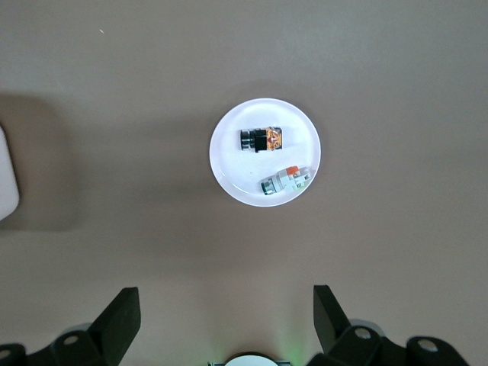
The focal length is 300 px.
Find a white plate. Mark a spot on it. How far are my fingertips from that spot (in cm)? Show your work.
Where the fingertips would meet: at (226, 291), depth ≈ 16.4 cm
White plate: at (239, 171), depth ≈ 51.5 cm
Forward = object depth - fingertip depth = 51.5 - 16.4 = 35.1 cm
Right of the fingertips ≈ 0.1 cm
Down from the fingertips ≈ -8.2 cm
Total distance = sqrt(forward^2 + right^2 + down^2) = sqrt(35.1^2 + 0.1^2 + (-8.2)^2) = 36.0 cm
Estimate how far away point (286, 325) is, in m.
0.625
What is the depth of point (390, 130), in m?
0.484
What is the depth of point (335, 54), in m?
0.450
